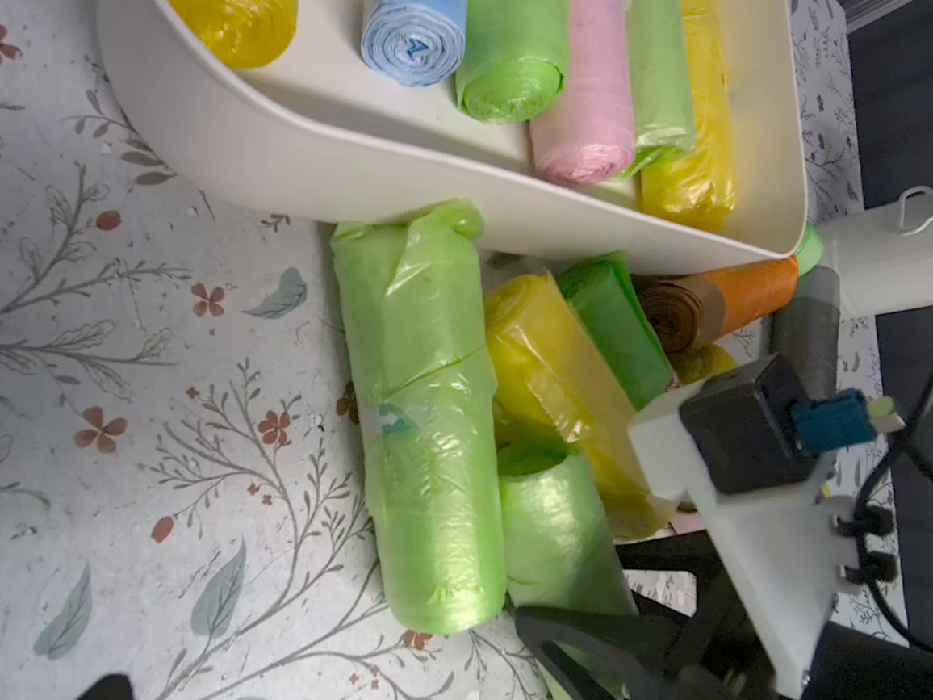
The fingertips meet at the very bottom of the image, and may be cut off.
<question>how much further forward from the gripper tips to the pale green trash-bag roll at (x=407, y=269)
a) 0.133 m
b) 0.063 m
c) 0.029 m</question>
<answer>a)</answer>
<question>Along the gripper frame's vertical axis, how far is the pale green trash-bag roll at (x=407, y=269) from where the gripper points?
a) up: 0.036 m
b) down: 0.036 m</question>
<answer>a)</answer>
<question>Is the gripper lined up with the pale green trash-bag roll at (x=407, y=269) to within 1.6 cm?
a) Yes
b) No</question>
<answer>b)</answer>
